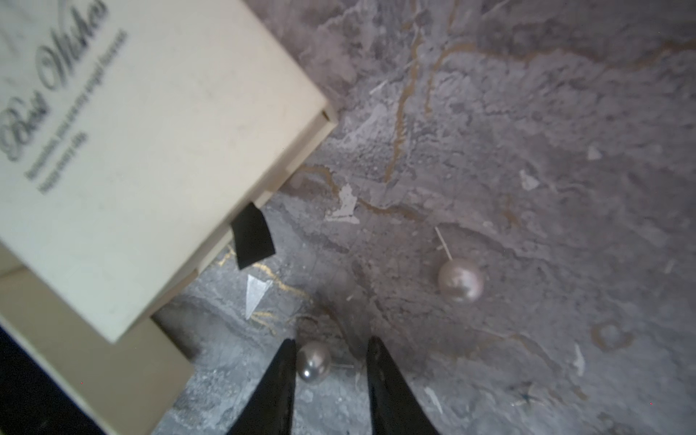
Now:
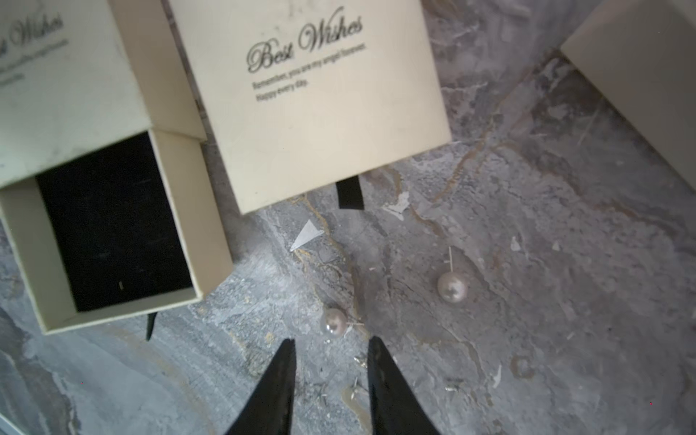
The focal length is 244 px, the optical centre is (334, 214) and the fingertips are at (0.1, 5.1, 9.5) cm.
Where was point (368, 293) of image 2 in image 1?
[360, 328]
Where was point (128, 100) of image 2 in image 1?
out of view
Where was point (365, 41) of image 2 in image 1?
[121, 26]
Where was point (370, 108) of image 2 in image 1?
[184, 120]
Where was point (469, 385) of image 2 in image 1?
[543, 385]
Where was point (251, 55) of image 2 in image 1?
[1, 138]
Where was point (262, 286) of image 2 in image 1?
[238, 370]
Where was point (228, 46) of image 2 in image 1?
out of view
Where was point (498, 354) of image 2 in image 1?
[568, 332]
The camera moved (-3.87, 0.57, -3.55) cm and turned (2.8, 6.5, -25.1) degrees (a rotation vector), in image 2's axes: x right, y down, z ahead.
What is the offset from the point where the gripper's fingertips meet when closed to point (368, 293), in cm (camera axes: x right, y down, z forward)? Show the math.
Match in image 1: (360, 328)
Lens distortion: small
Corrected for the turn = (360, 328) rotated by (-2.8, -6.5, 25.1) degrees = (278, 337)
Parallax in x = 278 - 368 = -90 px
Pixels from centre = 278 - 334 = -56 px
Depth = (focal length × move right - pixels from centre × move ahead) / parallax = (244 × (-3.87) - (-56) × (-3.55)) / (-90) = (-944.28 - 198.8) / (-90) = -1143.08 / (-90) = 12.7 cm
Right of the camera ≈ 1.8 cm
Down from the camera ≈ 3.8 cm
From the fingertips = (right, down, depth) - fingertips = (1.8, 3.8, 12.7) - (0.1, 5.1, 9.5) = (1.7, -1.3, 3.2) cm
If I closed now, would that point be between the fingertips? no
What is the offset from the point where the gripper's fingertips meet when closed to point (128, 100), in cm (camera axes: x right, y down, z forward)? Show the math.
Match in image 1: out of view, so can't triangulate
Estimated depth ≈ 8.8 cm
Right of the camera ≈ -7.4 cm
Down from the camera ≈ -3.9 cm
From the fingertips = (right, down, depth) - fingertips = (-7.4, -3.9, 8.8) - (0.1, 5.1, 9.5) = (-7.5, -9.0, -0.7) cm
If I closed now, would that point be between the fingertips? no
